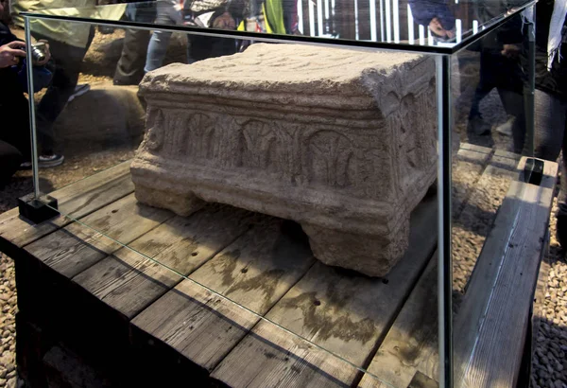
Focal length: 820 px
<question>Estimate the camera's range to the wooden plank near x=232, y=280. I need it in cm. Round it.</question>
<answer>Around 167 centimeters.</answer>
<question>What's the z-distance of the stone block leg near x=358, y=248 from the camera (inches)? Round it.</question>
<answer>Around 65 inches.</answer>
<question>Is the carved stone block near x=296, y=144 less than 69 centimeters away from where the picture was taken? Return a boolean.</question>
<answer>False</answer>
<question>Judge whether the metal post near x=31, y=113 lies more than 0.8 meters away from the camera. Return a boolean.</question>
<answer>True</answer>
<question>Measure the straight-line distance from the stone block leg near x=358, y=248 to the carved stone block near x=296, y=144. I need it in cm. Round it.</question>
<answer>Around 24 centimeters.</answer>
